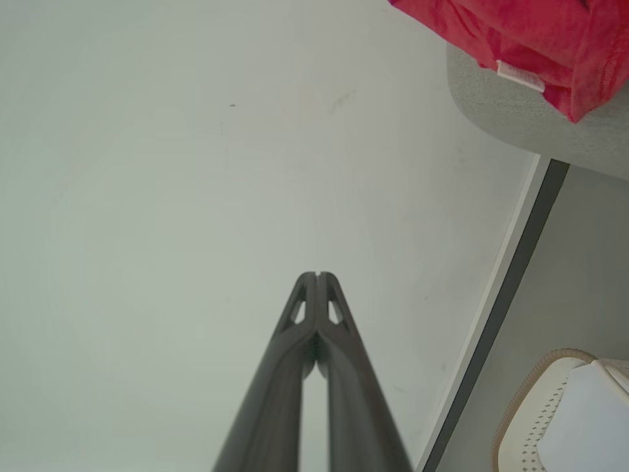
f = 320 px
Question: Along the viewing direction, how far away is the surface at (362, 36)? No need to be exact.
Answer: Around 49 centimetres.

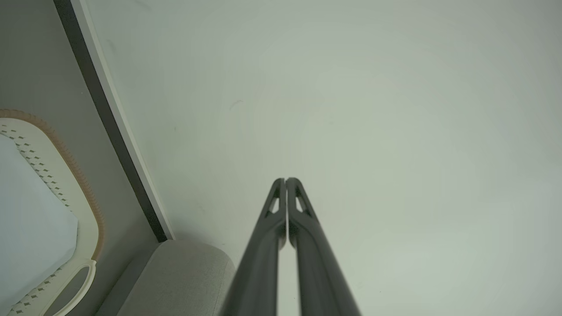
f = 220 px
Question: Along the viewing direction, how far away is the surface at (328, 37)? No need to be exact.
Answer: Around 45 centimetres.

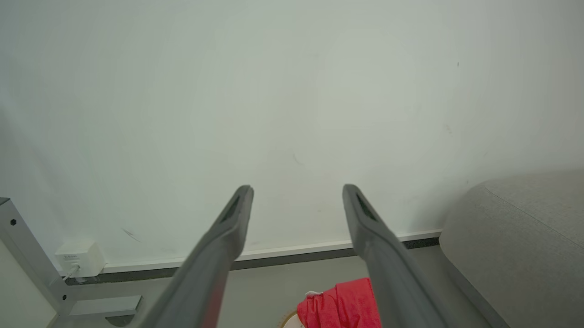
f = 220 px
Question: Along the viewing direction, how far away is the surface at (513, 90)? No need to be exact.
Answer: Around 59 centimetres.

